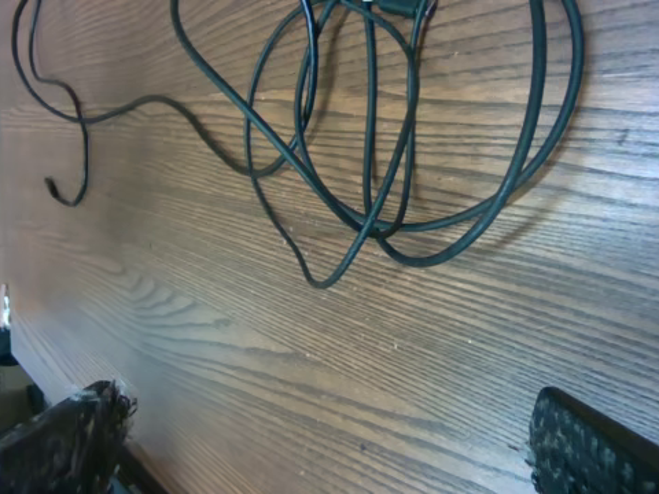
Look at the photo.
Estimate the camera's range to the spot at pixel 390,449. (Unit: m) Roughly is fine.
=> 0.25 metres
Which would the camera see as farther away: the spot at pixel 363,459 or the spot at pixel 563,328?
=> the spot at pixel 363,459
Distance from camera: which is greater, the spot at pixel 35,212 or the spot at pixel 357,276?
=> the spot at pixel 35,212
